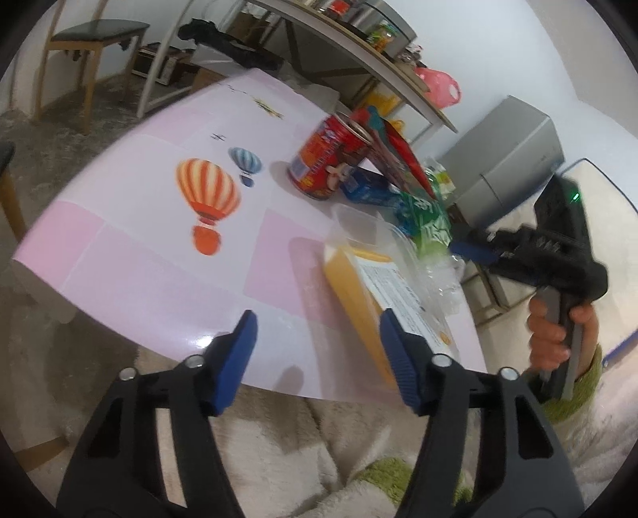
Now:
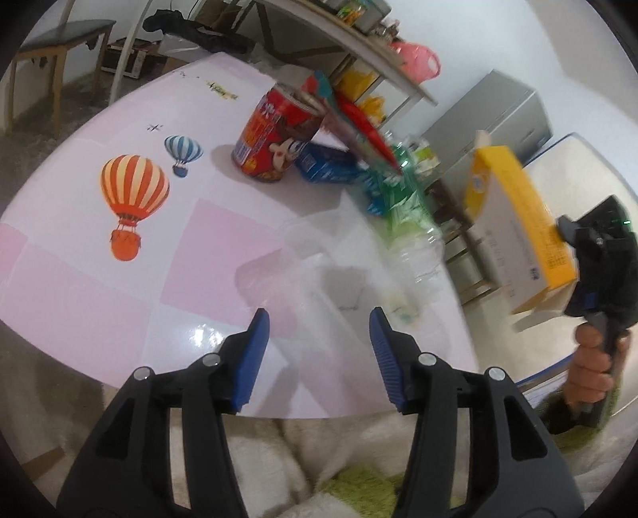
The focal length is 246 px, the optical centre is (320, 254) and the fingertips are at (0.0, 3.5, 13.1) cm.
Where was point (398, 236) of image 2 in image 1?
[425, 255]
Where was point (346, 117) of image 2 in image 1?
[392, 148]
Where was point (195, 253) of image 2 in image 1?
[269, 254]
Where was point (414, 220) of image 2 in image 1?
[441, 240]
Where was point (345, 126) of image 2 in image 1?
[391, 156]
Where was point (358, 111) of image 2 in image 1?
[402, 143]
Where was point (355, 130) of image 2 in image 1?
[400, 159]
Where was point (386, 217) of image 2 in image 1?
[416, 237]
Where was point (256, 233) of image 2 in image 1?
[316, 243]
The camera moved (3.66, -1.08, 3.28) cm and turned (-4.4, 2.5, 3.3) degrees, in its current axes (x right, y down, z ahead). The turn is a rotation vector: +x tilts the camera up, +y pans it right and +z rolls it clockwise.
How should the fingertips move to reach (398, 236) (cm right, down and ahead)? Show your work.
In image 1: (425, 255)
Lens distortion: too large to triangulate
Estimated depth: about 29.8 cm
Right of the camera: about 9.8 cm
Down from the camera: about -2.3 cm
From the fingertips = (right, down, depth) - fingertips = (9.8, -2.3, 29.8) - (0.0, 3.5, 13.1) = (9.8, -5.8, 16.7) cm
Would the fingertips close on that exact spot? no
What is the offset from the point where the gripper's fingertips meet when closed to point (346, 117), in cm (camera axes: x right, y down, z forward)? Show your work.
In image 1: (392, 148)
Lens distortion: too large to triangulate
Estimated depth: about 19.5 cm
Right of the camera: about 2.3 cm
Down from the camera: about -12.3 cm
From the fingertips = (right, down, depth) - fingertips = (2.3, -12.3, 19.5) - (0.0, 3.5, 13.1) = (2.3, -15.8, 6.4) cm
Would the fingertips close on that exact spot? no
